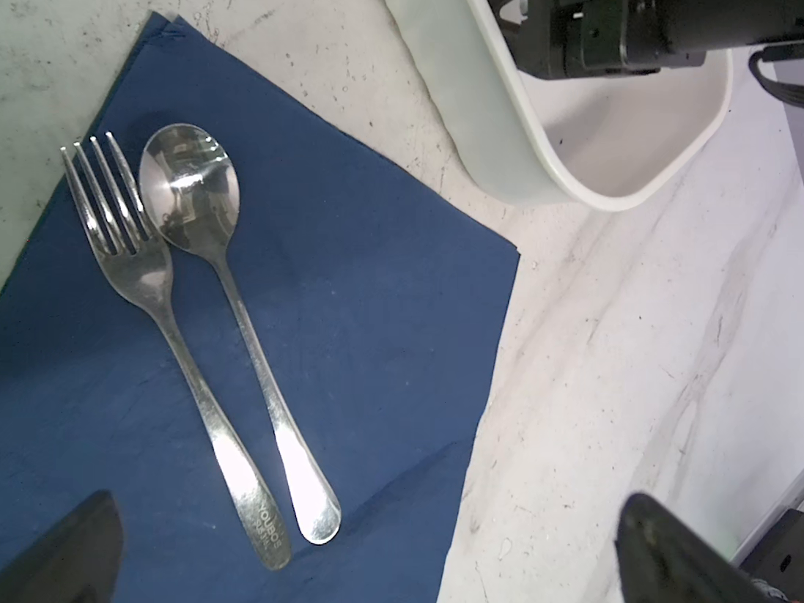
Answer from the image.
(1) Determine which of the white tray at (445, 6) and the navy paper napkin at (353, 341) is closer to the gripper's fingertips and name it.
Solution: the navy paper napkin
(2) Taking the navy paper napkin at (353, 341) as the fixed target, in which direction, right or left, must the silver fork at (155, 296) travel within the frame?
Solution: right
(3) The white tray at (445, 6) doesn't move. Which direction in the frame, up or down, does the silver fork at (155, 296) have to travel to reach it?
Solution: up
